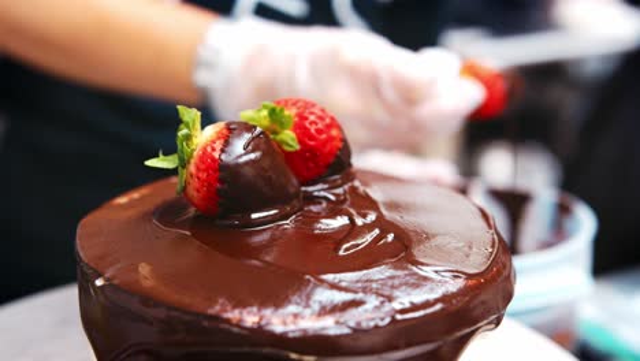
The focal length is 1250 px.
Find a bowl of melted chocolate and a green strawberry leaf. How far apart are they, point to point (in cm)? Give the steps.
Bowl of melted chocolate: pixel (544, 255), depth ≈ 65.9 cm
Green strawberry leaf: pixel (182, 144), depth ≈ 48.8 cm
Offset across the image ≈ 18.1 cm
Depth offset = 65.9 - 48.8 = 17.1 cm
Straight-line distance = sqrt(offset across the image^2 + depth offset^2) = sqrt(18.1^2 + 17.1^2) = 24.9 cm
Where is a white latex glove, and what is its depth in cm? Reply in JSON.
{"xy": [337, 78], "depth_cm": 66.4}
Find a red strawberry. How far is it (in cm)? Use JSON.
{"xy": [230, 171], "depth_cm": 48.2}
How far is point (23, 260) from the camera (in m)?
0.825
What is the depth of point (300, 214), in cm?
51.5
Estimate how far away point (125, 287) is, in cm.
46.1
